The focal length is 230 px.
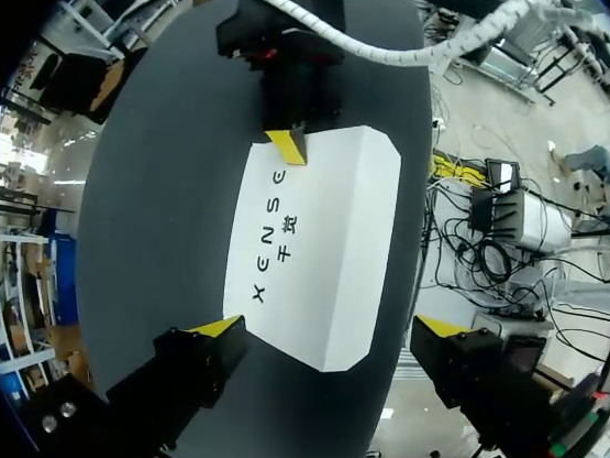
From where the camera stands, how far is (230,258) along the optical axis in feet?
0.776

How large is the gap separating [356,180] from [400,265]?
14.3cm

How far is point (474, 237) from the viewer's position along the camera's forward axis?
0.833 meters

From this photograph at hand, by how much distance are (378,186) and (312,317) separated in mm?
113

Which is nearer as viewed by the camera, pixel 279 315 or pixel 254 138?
pixel 279 315

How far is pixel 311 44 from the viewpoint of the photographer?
0.430ft

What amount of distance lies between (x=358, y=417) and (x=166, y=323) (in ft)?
1.051

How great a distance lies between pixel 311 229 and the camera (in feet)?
0.583

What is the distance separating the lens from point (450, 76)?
1011 mm

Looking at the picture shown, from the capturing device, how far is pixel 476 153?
0.951 meters

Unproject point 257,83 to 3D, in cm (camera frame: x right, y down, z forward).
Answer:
(-8.0, -22.9, 30.9)

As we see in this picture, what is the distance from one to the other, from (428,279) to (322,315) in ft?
2.874

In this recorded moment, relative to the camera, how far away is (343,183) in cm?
16.7

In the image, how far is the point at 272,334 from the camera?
0.613 feet

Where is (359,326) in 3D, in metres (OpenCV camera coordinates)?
(0.042, 0.077, 0.168)

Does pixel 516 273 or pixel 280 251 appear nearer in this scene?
pixel 280 251

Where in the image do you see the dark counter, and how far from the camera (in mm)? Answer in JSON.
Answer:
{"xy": [166, 188], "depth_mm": 313}

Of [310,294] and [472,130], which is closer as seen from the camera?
[310,294]

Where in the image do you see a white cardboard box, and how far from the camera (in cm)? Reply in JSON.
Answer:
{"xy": [319, 233], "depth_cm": 17.3}
